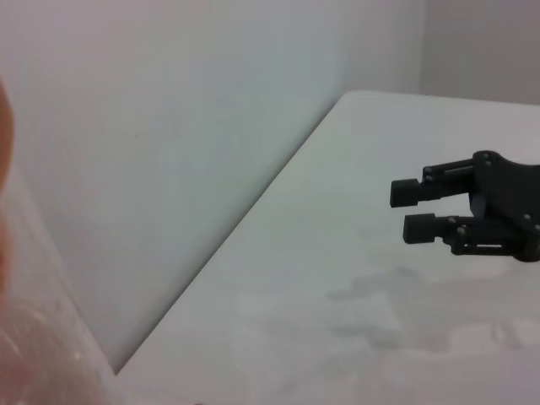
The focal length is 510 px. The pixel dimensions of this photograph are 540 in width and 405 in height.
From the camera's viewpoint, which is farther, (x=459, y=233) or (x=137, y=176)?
(x=137, y=176)

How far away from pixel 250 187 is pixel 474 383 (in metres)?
0.294

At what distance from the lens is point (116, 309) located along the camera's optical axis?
0.404 m

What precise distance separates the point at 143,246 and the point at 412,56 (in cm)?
84.0

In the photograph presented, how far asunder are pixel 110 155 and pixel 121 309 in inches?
5.00

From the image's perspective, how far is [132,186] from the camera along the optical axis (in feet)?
1.274

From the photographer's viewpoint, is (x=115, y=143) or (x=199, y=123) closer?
(x=115, y=143)

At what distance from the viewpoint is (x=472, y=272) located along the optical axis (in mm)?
453

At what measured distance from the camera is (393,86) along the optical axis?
3.277 ft

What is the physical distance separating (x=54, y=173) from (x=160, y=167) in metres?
0.105

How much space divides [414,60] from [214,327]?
0.869m

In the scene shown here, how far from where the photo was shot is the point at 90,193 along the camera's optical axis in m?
0.352

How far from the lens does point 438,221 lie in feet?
1.132

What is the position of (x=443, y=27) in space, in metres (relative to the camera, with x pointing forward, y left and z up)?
(1.054, -0.364, 0.361)

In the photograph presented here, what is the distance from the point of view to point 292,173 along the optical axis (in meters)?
0.597

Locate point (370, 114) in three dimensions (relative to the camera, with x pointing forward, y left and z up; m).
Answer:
(0.699, -0.144, 0.123)

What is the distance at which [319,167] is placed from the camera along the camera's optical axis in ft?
1.979

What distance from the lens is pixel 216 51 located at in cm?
45.0

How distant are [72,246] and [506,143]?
1.660 ft

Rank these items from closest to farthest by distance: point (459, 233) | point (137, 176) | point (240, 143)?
point (459, 233) < point (137, 176) < point (240, 143)

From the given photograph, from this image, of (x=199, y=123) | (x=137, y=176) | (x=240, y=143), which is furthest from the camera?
(x=240, y=143)

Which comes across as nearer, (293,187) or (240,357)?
(240,357)

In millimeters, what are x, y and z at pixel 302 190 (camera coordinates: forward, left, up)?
(570, -43, 16)
